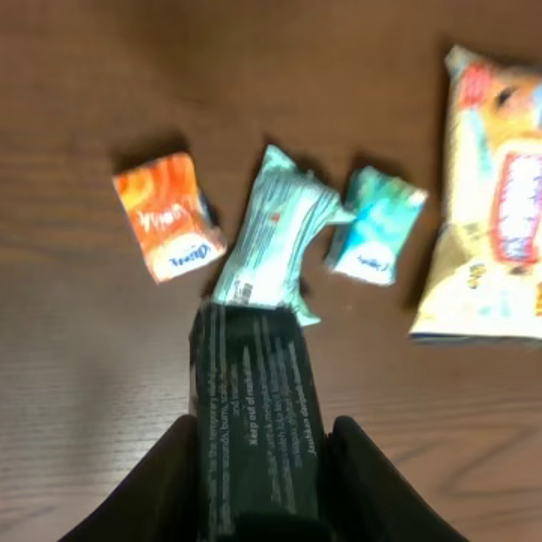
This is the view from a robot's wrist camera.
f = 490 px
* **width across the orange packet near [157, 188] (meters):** 0.05
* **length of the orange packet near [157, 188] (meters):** 0.07
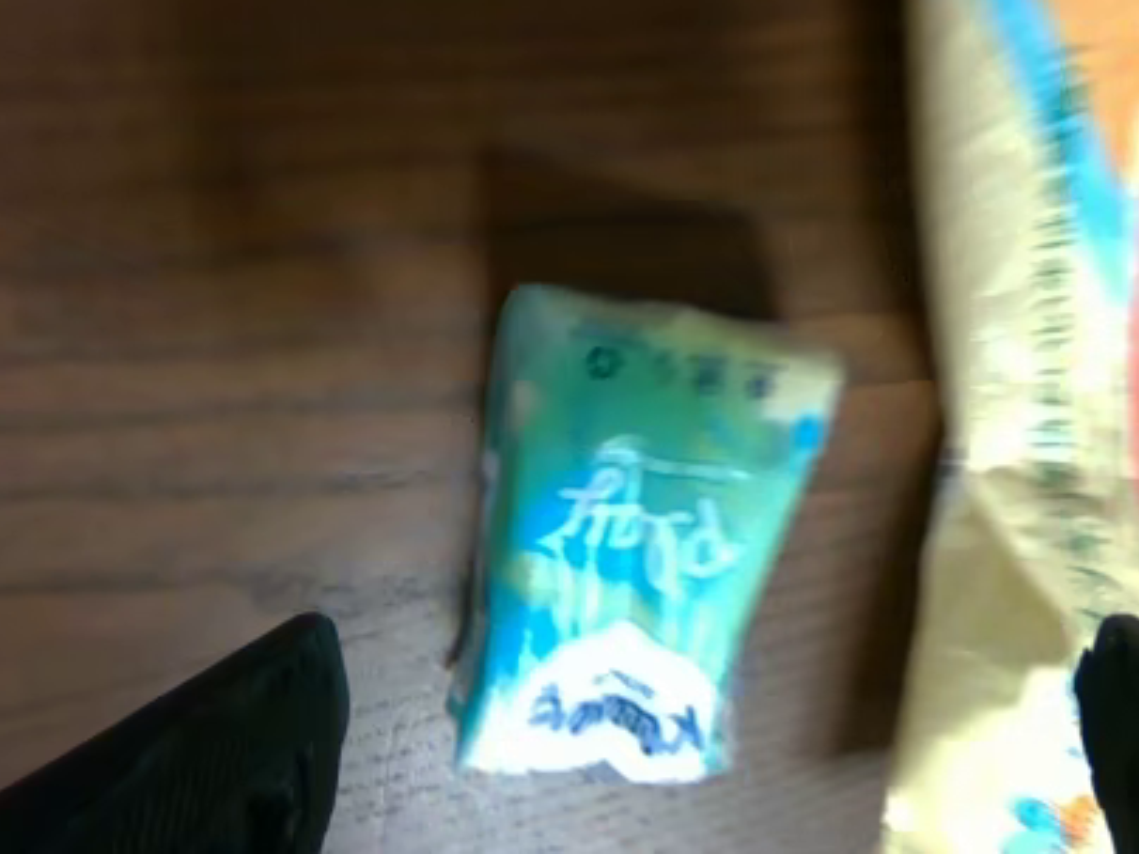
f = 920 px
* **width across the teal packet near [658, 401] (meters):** 0.04
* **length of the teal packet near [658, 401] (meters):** 0.07
